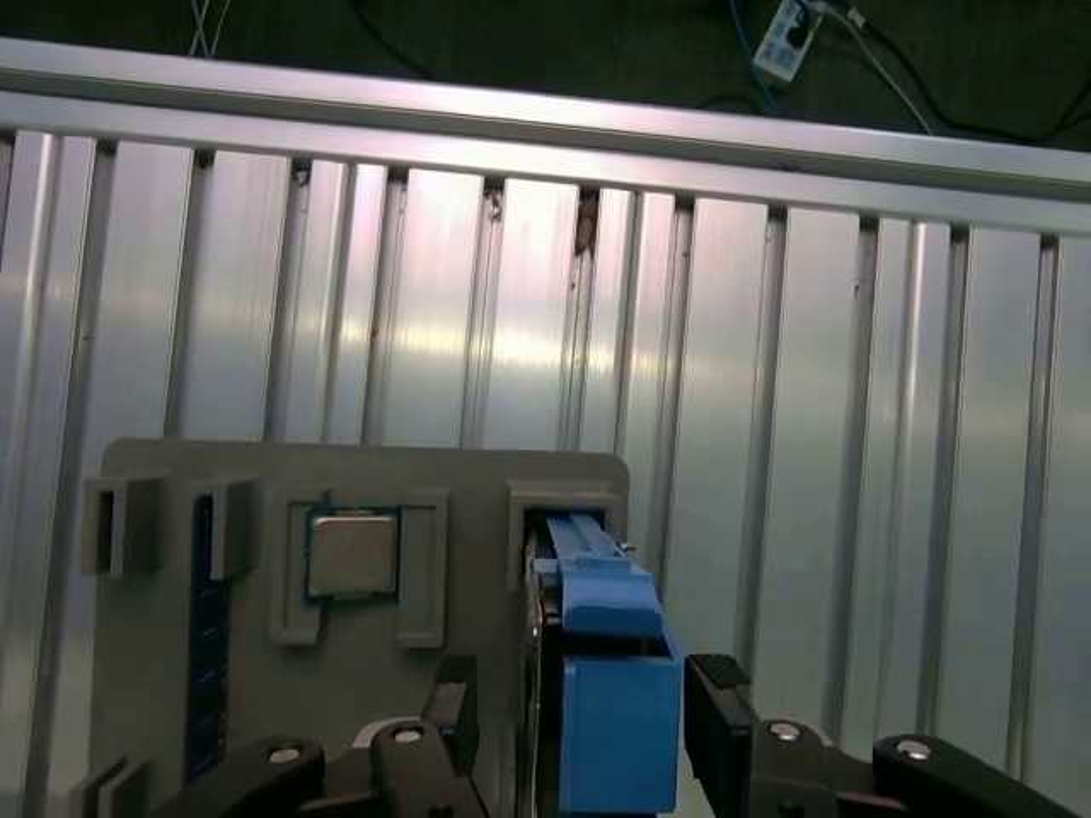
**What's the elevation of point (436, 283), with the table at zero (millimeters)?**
0

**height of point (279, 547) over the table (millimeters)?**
17

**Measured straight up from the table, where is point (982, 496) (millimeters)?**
0

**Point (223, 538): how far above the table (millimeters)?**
31

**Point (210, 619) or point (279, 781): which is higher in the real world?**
point (279, 781)

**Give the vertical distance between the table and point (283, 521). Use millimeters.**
17

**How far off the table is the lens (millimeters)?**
279

